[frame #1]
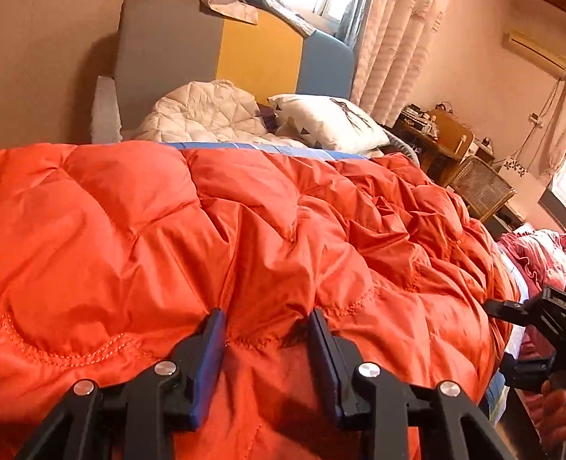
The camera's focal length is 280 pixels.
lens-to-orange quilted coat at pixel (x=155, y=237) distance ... 0.11 m
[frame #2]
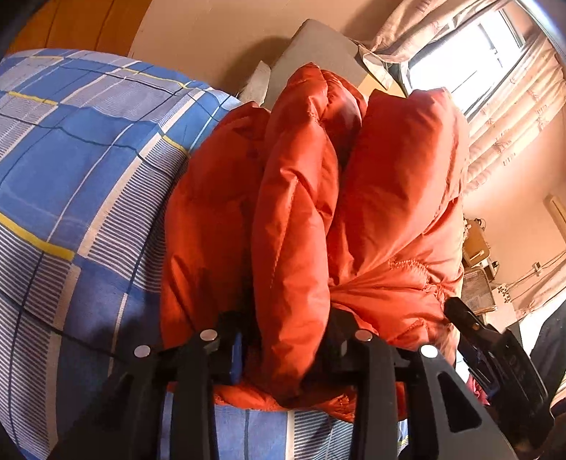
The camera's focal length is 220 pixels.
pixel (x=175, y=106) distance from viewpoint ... 0.24 m
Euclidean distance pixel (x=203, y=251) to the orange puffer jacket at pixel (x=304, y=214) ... 0.06 m
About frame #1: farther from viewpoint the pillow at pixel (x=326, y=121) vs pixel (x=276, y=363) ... the pillow at pixel (x=326, y=121)
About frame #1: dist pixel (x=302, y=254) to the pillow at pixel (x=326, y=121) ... 0.84 m
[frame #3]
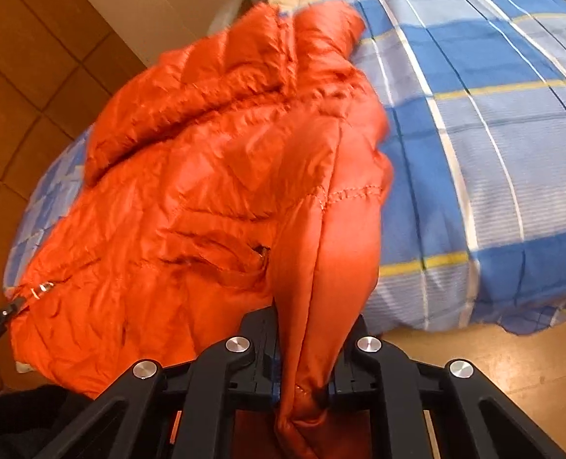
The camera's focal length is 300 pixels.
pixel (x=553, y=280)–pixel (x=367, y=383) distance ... 0.17 m
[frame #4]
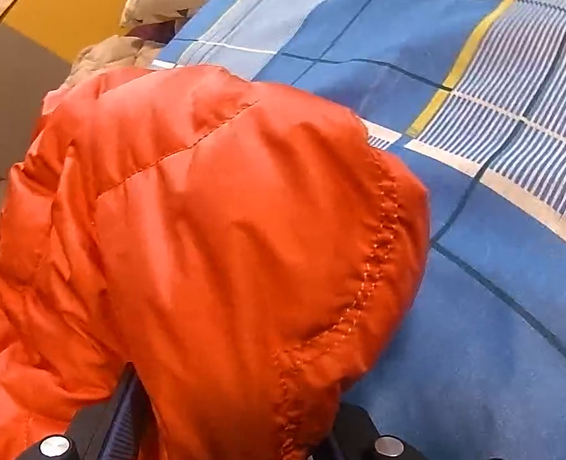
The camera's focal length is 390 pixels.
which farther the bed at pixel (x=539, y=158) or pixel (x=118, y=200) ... the bed at pixel (x=539, y=158)
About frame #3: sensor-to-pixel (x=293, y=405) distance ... 0.08 m
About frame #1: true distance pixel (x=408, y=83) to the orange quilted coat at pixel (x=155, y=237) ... 1.95 m
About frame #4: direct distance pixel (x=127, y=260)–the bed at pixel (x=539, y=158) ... 0.15 m
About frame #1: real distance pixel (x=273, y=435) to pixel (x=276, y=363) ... 0.03 m
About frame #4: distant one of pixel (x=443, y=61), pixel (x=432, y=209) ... pixel (x=443, y=61)
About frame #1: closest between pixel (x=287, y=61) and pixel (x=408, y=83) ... pixel (x=287, y=61)
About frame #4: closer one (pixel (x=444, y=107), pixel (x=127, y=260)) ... pixel (x=127, y=260)
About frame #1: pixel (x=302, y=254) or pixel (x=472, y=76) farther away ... pixel (x=472, y=76)
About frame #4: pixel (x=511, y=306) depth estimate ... 0.11 m
